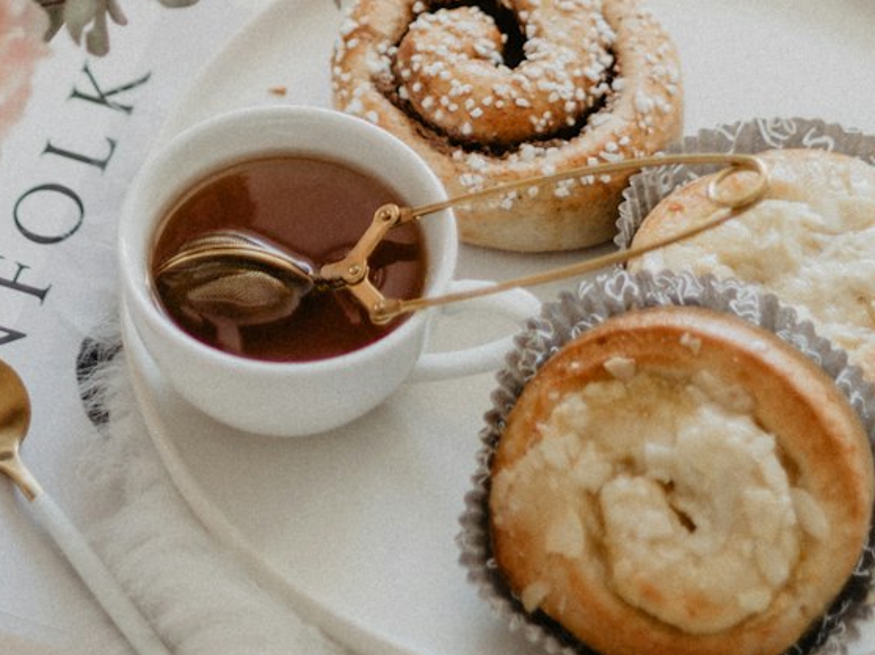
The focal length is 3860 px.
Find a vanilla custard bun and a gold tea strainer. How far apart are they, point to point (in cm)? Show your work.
Vanilla custard bun: at (681, 492), depth ≈ 97.1 cm
Gold tea strainer: at (295, 276), depth ≈ 101.9 cm
Offset across the image ≈ 10.8 cm
Depth offset = 101.9 − 97.1 = 4.8 cm
Total distance = √(offset across the image² + depth offset²) = √(10.8² + 4.8²) = 11.8 cm
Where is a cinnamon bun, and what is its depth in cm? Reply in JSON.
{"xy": [513, 85], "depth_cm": 108.5}
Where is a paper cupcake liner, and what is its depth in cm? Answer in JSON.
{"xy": [784, 329], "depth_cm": 99.8}
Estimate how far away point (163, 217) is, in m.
1.035
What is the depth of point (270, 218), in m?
1.033
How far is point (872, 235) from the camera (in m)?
1.039
